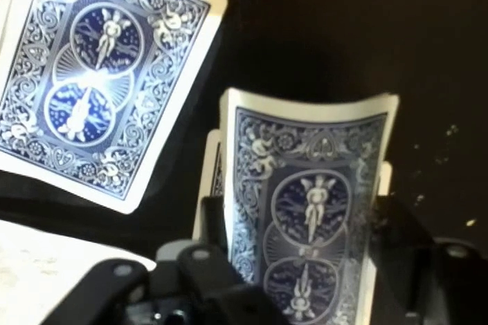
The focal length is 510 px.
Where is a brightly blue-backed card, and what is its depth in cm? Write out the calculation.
Pixel: (114, 25)
Endpoints: (6, 30), (180, 108)
Apparent size = sqrt((180 - 6)^2 + (108 - 30)^2) = 191 px
Actual size: about 6.4 cm
Depth = focal length * actual size / apparent size = 510 * 6.4 / 191 = 17.1 cm
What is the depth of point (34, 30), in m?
0.172
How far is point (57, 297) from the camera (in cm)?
22.2
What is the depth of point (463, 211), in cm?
20.4
